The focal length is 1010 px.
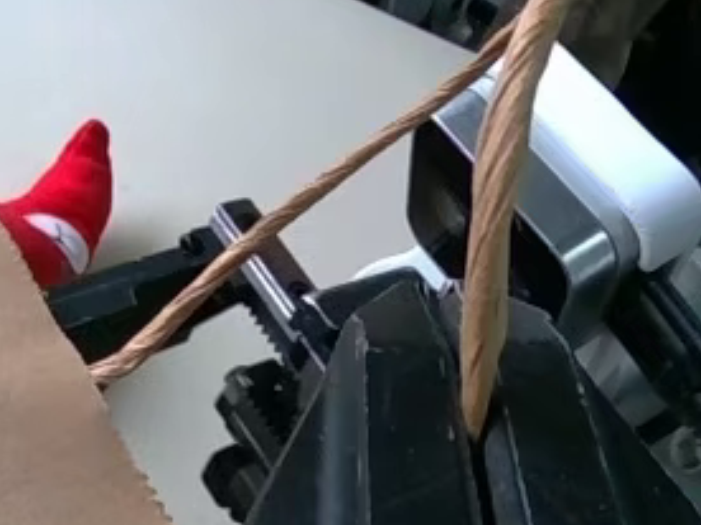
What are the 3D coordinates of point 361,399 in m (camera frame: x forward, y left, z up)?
(0.070, -0.001, -0.010)

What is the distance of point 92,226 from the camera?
1.113 feet

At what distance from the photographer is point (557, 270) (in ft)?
0.544

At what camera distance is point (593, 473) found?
6.7 cm

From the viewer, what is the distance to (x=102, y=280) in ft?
0.720

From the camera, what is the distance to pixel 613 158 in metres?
0.179

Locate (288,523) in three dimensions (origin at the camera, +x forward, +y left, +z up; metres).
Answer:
(0.063, 0.004, -0.017)

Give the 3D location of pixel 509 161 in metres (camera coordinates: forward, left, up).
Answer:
(0.077, -0.012, 0.008)

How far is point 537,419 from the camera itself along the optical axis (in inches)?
2.79

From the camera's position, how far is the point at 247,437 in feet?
0.553

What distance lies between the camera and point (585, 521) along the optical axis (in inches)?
2.51

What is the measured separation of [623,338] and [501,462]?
0.136 m

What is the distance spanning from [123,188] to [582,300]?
26.5 cm

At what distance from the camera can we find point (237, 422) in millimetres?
170
